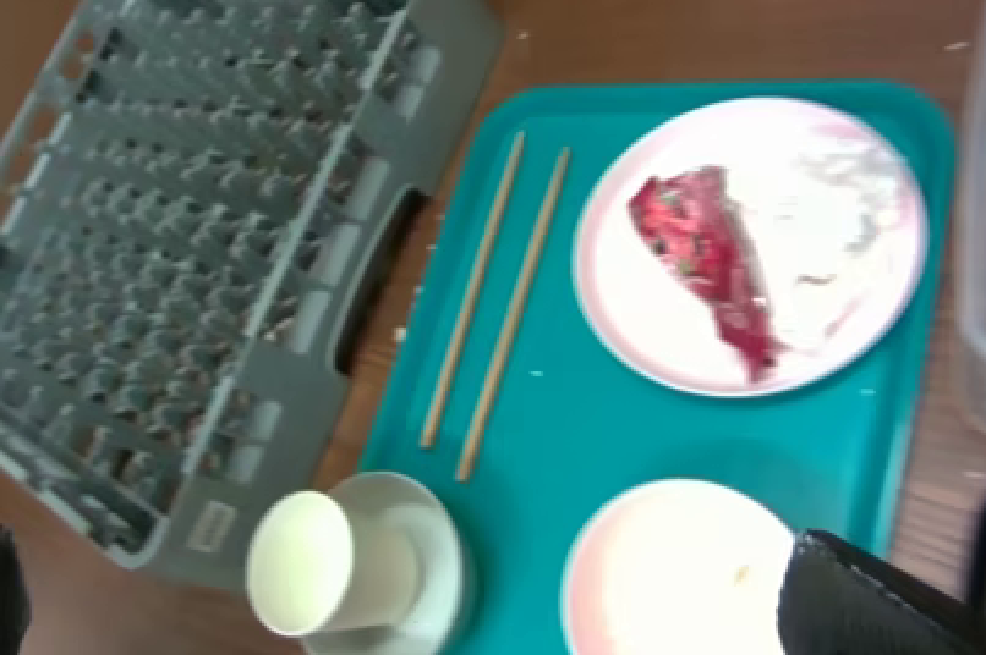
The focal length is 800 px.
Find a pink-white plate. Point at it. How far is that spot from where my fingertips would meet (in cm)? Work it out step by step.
Where the fingertips would meet: pixel (397, 571), depth ≈ 9.5 cm
Pink-white plate: pixel (647, 318), depth ≈ 47.4 cm
Ahead = object depth − fingertip depth = 47.4 − 9.5 = 37.9 cm
Right of the fingertips ≈ 14.8 cm
Down from the fingertips ≈ -1.2 cm
Total distance = √(ahead² + right² + down²) = √(37.9² + 14.8² + (-1.2)²) = 40.7 cm
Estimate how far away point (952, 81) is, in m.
0.441
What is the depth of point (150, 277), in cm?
73.4
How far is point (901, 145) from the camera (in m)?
0.435
